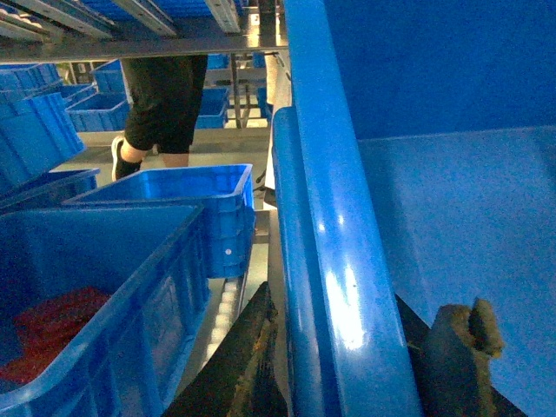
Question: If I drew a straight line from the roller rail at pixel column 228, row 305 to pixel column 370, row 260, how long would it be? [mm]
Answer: Approximately 541 mm.

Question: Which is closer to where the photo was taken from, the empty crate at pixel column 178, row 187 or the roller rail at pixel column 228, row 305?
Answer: The roller rail is closer.

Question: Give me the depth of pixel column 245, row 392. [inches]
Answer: About 2.5 in.

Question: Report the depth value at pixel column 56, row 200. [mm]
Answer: It's roughly 838 mm from the lens.

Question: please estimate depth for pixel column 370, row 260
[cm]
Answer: Maybe 8.0 cm.

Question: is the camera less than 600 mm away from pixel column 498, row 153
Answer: yes

